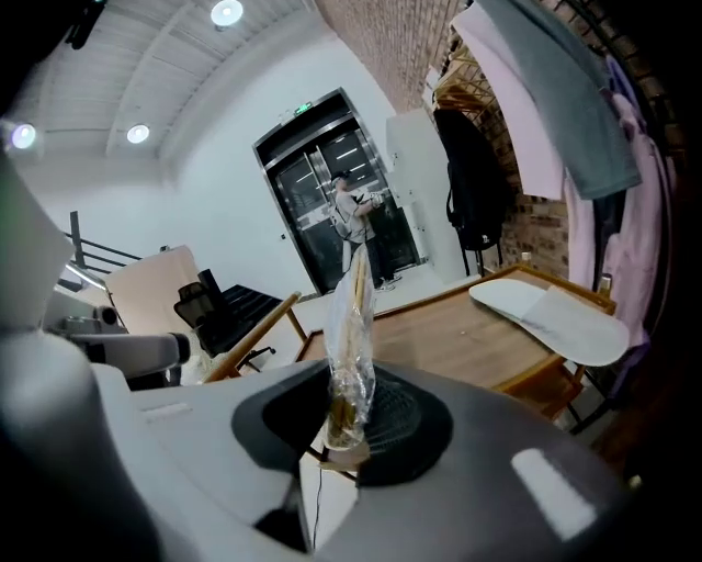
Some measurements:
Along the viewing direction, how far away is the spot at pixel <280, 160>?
It's 8.3 ft away.
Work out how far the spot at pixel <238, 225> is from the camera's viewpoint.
Roughly 10.1 ft from the viewpoint.
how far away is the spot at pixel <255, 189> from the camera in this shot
9.0 ft or so.
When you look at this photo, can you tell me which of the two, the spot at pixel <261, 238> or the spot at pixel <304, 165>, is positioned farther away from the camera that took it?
The spot at pixel <261, 238>, it's more distant.
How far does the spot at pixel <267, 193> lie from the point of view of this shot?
Approximately 9.0 ft.
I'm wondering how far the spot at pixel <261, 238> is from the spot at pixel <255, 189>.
Approximately 3.2 ft.
